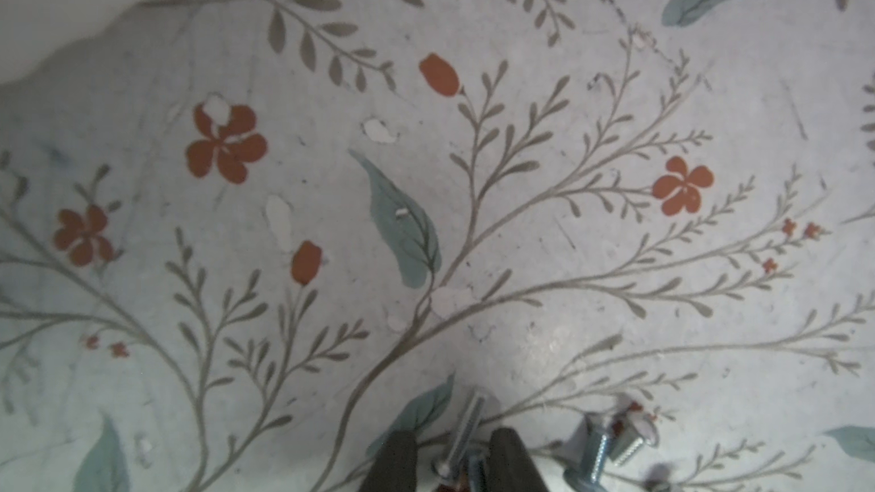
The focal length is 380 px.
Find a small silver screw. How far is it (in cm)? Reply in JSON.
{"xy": [447, 464], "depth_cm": 9.4}
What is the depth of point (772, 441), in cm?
10.4
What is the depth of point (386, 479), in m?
0.074
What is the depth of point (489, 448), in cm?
8.9
